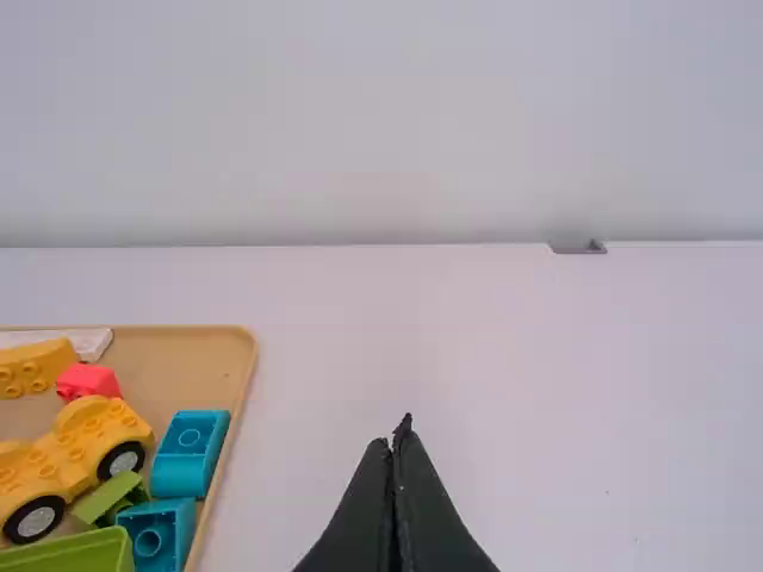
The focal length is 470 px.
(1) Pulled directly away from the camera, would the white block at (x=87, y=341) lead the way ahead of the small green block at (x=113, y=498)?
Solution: Yes
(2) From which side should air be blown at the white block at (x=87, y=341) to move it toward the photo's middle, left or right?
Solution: Left
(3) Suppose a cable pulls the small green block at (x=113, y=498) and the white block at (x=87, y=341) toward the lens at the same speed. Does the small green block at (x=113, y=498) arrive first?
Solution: Yes
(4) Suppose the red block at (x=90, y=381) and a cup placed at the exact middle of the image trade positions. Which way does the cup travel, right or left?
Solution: Left
